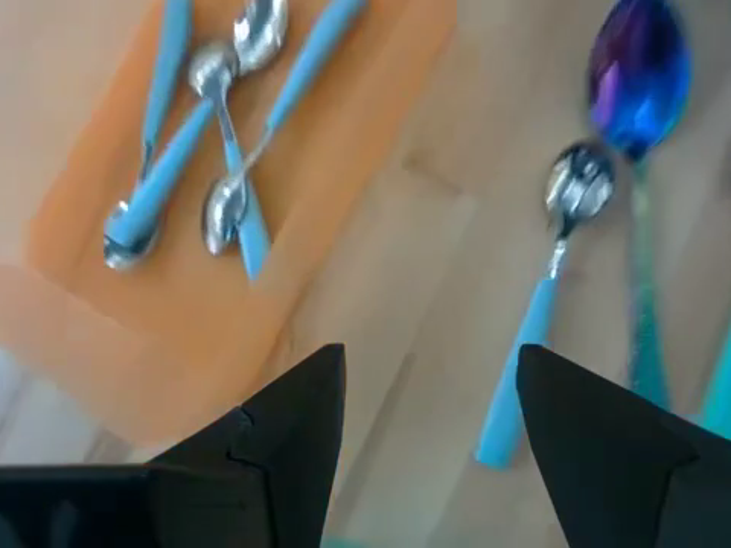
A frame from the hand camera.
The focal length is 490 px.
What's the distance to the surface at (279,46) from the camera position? I'd estimate 26.7 centimetres.
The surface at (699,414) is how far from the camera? Maybe 20.7 centimetres.
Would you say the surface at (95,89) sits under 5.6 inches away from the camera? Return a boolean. false
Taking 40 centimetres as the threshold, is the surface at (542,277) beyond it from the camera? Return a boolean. false
